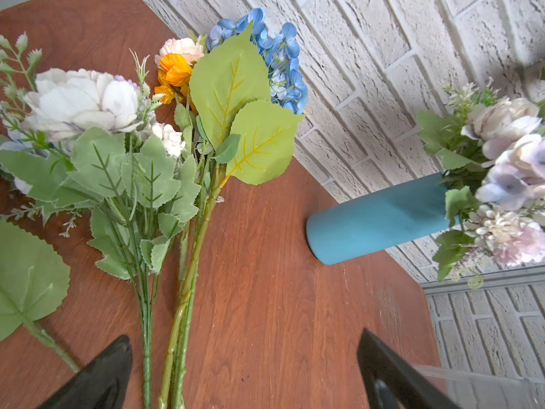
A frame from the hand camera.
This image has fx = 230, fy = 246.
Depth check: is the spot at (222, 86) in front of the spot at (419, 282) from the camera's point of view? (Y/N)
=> Y.
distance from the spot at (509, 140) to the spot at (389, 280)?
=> Estimated: 50.4 cm.
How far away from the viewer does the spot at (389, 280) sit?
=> Roughly 66.9 cm.
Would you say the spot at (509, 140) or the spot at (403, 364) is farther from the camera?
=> I think the spot at (509, 140).
